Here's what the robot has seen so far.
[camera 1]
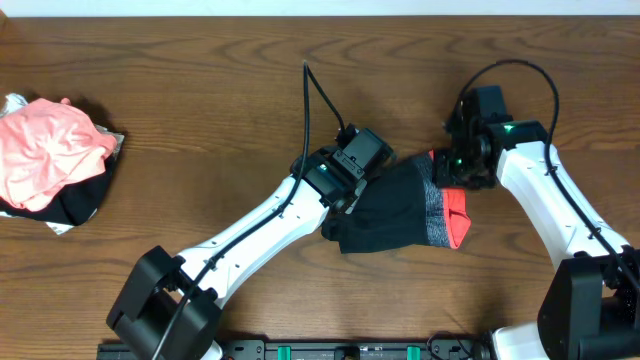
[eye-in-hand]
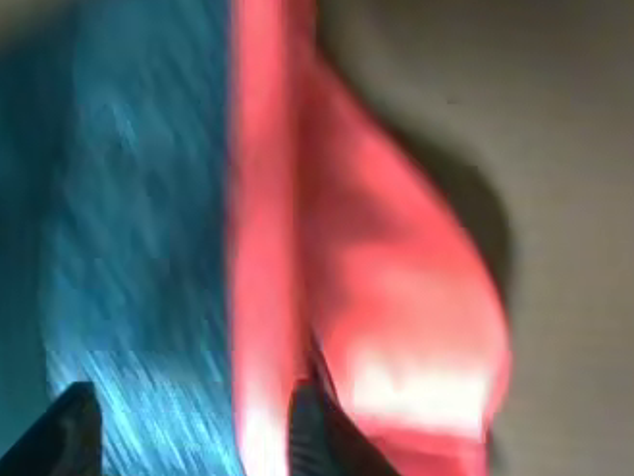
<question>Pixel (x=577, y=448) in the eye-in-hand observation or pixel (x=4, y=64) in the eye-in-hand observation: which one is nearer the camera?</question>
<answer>pixel (x=4, y=64) in the eye-in-hand observation</answer>
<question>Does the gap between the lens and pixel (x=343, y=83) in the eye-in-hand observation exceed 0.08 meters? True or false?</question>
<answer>true</answer>
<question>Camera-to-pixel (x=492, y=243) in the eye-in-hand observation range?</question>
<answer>approximately 0.177 meters</answer>
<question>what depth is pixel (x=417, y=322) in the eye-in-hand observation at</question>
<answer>approximately 0.160 meters</answer>
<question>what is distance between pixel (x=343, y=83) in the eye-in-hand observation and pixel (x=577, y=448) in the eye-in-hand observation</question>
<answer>approximately 0.122 meters</answer>
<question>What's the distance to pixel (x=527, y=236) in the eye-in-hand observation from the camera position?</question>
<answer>approximately 0.176 meters</answer>
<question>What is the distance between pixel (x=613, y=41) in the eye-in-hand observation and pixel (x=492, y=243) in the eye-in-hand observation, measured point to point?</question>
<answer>approximately 0.056 meters</answer>
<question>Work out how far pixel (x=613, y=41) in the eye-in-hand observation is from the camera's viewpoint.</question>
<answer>approximately 0.160 meters</answer>
